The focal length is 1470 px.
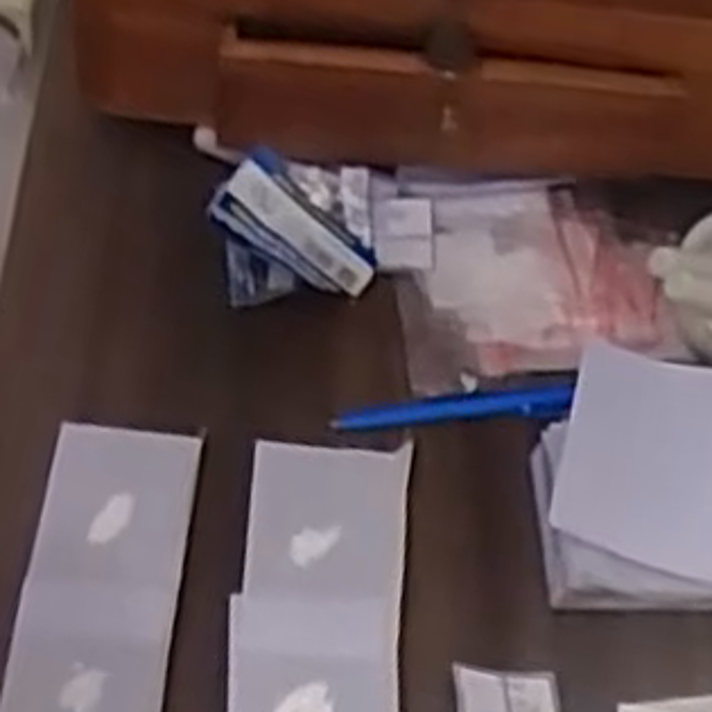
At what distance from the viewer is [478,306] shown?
766 mm

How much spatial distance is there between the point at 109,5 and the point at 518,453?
302 mm

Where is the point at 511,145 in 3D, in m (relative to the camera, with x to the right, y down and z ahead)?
(0.082, -0.111, 0.780)

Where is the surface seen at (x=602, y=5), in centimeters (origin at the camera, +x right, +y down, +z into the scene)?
(12.7, -18.1, 76.4)

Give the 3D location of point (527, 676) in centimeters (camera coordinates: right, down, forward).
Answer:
(7.6, 14.3, 65.0)

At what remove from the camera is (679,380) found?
0.71 metres

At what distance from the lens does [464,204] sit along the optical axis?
2.651ft

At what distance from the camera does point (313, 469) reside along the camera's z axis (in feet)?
2.33

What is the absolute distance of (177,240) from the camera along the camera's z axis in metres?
0.80

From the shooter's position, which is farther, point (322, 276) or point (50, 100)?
point (50, 100)

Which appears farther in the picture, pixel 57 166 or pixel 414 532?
pixel 57 166

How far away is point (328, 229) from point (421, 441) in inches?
4.47

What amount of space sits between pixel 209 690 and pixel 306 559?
7.8cm

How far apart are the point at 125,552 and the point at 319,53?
27.0 centimetres

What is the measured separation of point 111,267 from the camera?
2.513 feet

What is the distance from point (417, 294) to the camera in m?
0.77

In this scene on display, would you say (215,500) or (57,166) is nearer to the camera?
(215,500)

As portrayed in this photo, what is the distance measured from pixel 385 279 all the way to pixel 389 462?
11.6 cm

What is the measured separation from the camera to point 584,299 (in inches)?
30.08

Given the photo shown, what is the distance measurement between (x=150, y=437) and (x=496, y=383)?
6.97 inches

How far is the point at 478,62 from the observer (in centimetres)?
75.0
